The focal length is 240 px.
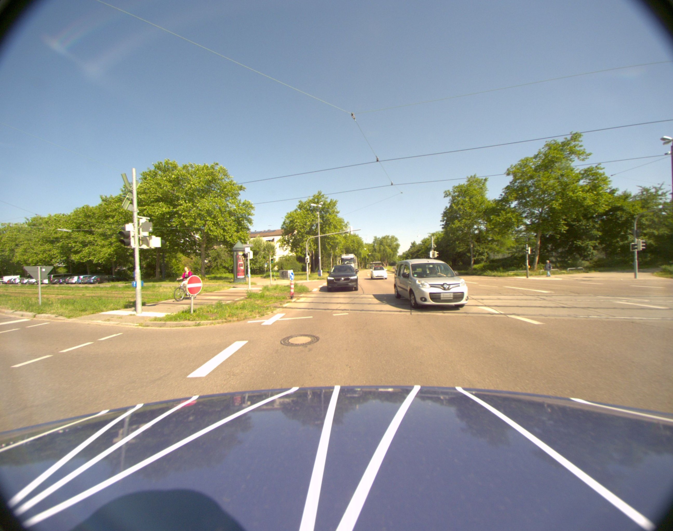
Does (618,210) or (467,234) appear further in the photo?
(467,234)

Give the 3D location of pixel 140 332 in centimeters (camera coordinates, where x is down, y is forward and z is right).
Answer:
(174, 635, -529)

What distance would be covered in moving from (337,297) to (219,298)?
6929 mm

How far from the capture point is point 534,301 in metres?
9.40

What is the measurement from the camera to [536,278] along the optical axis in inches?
873

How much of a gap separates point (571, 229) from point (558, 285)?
22.3 m

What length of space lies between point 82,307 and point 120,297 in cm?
628

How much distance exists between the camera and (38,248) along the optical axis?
4894 cm

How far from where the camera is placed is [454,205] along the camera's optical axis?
3373 cm

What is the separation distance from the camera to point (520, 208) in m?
27.8

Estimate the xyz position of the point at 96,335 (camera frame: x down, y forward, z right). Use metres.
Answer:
(1.78, 6.29, -6.41)

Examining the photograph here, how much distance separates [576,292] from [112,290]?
34849 mm

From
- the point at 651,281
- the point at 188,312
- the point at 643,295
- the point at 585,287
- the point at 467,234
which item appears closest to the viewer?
the point at 188,312

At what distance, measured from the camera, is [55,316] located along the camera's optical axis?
27.3ft

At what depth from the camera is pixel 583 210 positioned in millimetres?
23595

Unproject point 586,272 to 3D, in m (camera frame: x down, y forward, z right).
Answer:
(0.48, 24.14, 25.44)

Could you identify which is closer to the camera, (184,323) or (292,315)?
(184,323)

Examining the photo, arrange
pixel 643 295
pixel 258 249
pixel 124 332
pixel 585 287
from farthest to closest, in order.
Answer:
1. pixel 258 249
2. pixel 585 287
3. pixel 643 295
4. pixel 124 332

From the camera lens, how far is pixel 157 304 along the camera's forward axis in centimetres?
1223

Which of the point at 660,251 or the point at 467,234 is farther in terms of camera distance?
the point at 467,234

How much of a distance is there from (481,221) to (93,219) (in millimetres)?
70521

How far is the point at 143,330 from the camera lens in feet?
21.1

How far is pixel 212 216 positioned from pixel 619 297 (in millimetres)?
34711
